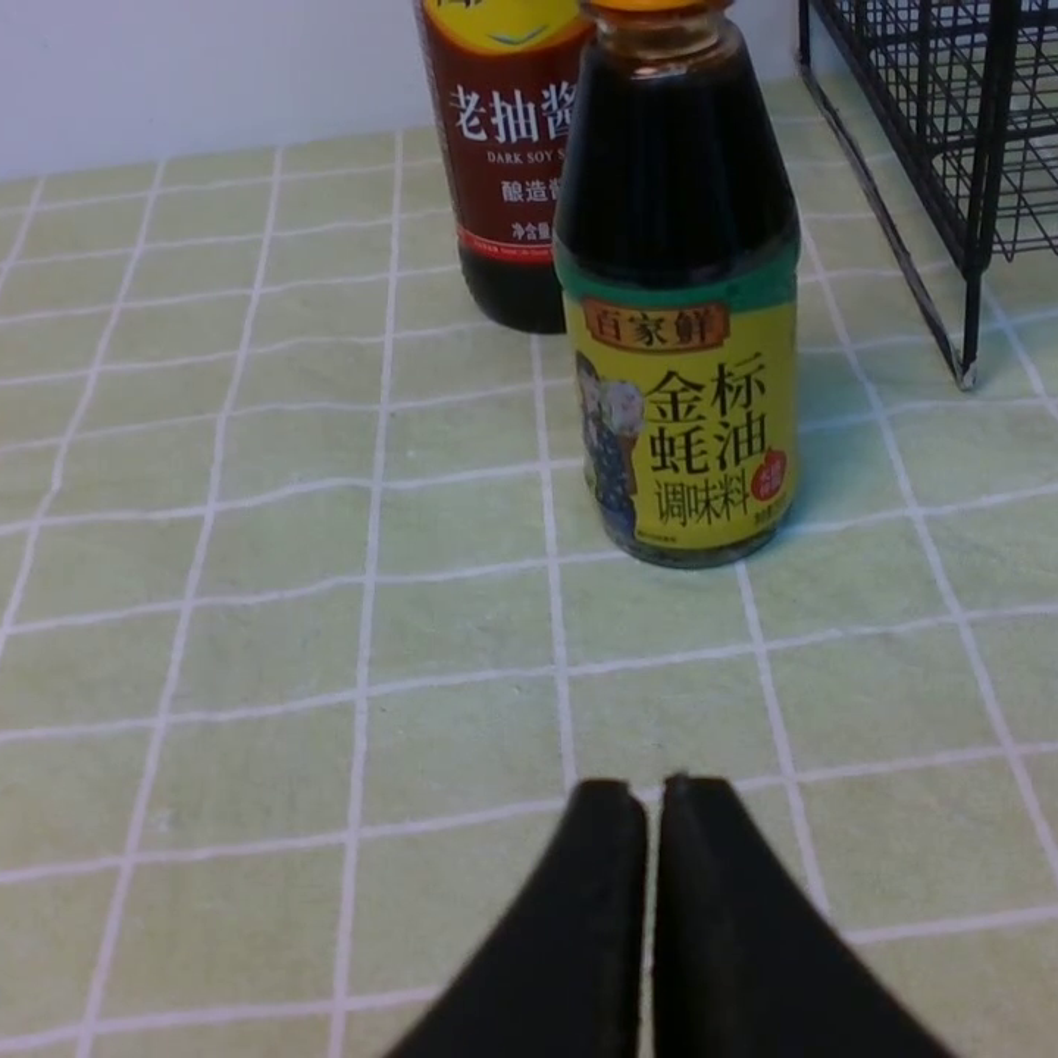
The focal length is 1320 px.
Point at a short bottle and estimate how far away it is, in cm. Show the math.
Location: (678, 210)
Opposite edges: (562, 283), (795, 283)
Apparent size = 795 - 562 = 233 px
True size ≈ 5.2 cm
Distance from the camera = focal length * true size / apparent size = 1320 * 5.2 / 233 = 29.5 cm
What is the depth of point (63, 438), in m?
0.401
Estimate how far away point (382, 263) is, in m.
0.465
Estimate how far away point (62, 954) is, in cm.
26.7
